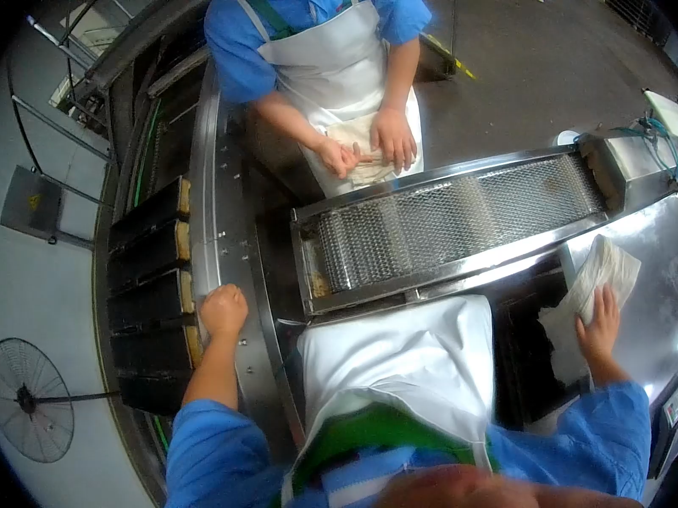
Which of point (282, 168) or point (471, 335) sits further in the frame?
point (282, 168)

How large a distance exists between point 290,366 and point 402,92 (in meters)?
1.031

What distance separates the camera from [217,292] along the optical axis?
0.443 m

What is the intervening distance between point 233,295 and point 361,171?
418 millimetres

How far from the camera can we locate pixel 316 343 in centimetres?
60.3

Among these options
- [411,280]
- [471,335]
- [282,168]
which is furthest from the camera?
[282,168]

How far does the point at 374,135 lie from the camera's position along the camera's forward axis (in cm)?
59.4

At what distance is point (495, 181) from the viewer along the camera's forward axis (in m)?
0.437

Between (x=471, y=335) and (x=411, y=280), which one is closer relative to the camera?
(x=411, y=280)

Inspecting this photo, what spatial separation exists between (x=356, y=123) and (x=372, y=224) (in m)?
0.313

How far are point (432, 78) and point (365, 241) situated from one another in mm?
1560

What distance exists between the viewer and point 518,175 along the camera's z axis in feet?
1.386

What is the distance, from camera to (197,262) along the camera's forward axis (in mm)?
481

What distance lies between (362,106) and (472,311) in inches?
22.56

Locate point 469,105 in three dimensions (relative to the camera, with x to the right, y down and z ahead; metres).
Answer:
(0.840, -0.964, 1.327)

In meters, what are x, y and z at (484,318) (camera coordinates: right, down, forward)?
(0.346, 0.154, 0.534)

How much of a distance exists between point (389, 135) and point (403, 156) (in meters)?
0.061

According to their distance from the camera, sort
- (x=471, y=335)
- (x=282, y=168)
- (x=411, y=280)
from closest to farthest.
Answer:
(x=411, y=280), (x=471, y=335), (x=282, y=168)

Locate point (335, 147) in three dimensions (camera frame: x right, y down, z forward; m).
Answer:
(-0.008, -0.244, 0.563)

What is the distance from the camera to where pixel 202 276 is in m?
0.474

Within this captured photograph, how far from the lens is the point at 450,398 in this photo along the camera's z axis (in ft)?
1.267

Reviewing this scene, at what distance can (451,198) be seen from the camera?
1.494 ft
